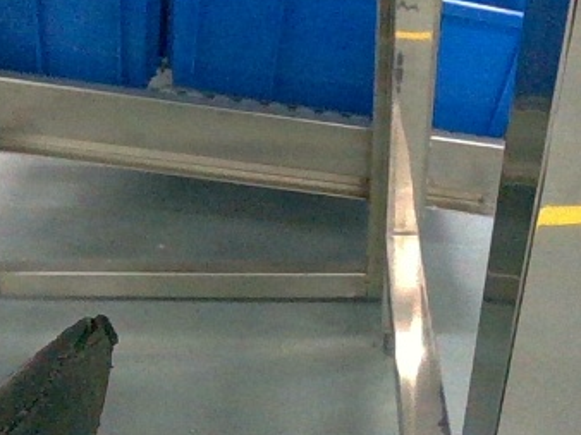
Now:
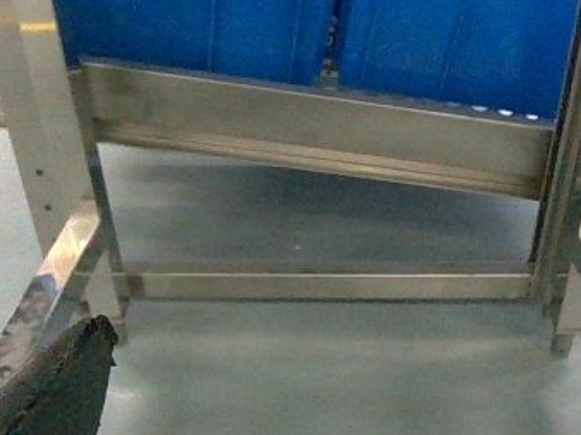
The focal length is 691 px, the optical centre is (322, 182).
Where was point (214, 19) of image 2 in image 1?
[40, 22]
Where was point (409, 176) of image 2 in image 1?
[245, 175]
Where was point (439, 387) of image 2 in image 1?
[266, 385]
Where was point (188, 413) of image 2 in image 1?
hidden
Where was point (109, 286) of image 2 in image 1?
out of view
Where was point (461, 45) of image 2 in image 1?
[288, 46]
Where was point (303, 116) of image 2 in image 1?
[131, 116]
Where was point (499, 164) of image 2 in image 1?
[326, 163]
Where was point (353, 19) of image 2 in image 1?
[176, 21]
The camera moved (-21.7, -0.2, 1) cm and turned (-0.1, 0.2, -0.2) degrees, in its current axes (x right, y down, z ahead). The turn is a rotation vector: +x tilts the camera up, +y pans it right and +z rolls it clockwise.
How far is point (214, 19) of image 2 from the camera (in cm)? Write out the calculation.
Same point in image 1: (40, 22)
Lens distortion: small
With the camera's turn undone = (40, 22) rotated by (0.1, -0.2, 0.2) degrees = (38, 20)
Disparity in x = 38 - 214 = -176 px
Pixels from centre = 38 - 322 = -284 px
Depth = (focal length × move right - pixels from centre × move ahead) / disparity = (691 × (-21.7) - (-284) × 1) / (-176) = (-14994.7 - (-284)) / (-176) = -14710.7 / (-176) = 83.6 cm
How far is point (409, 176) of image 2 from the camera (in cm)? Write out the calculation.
Same point in image 1: (245, 175)
Lens distortion: small
With the camera's turn undone = (245, 175) rotated by (0.1, -0.2, 0.2) degrees = (243, 174)
Disparity in x = 243 - 409 = -166 px
Pixels from centre = 243 - 322 = -79 px
Depth = (focal length × move right - pixels from centre × move ahead) / disparity = (691 × (-21.7) - (-79) × 1) / (-166) = (-14994.7 - (-79)) / (-166) = -14915.7 / (-166) = 89.9 cm
